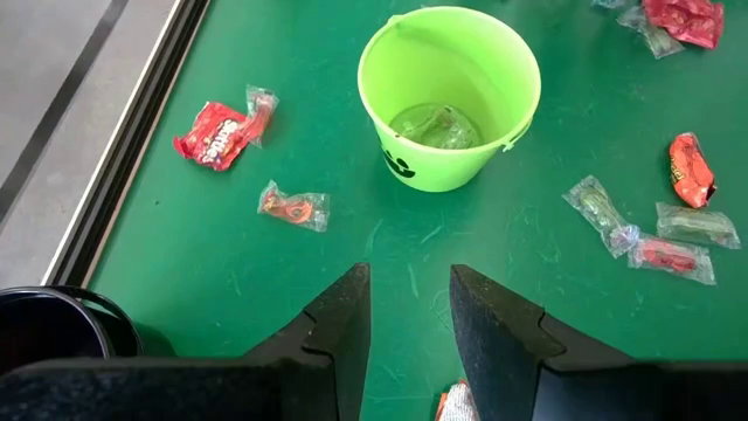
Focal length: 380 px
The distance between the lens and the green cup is 370 mm.
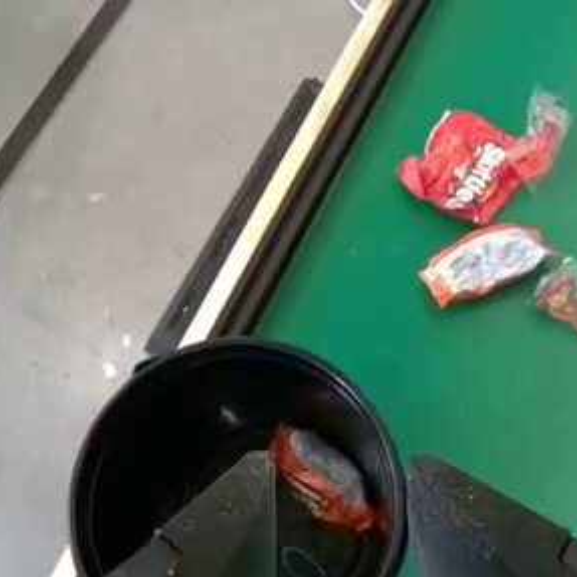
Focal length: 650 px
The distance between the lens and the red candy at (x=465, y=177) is 421 mm.
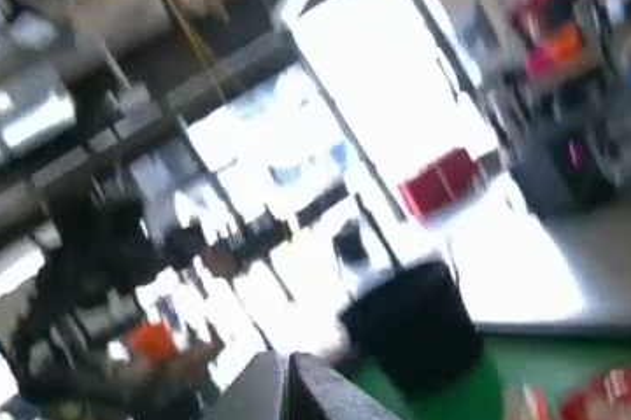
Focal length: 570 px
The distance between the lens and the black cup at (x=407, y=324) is 586 mm.
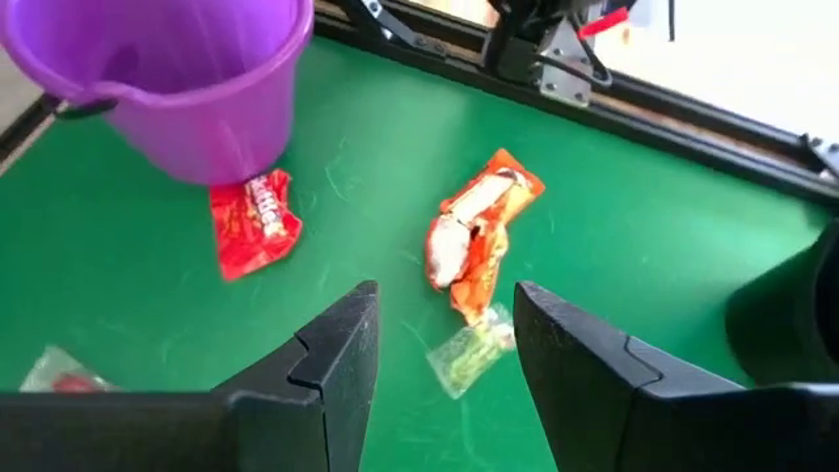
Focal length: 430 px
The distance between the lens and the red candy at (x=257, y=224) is 323 mm.
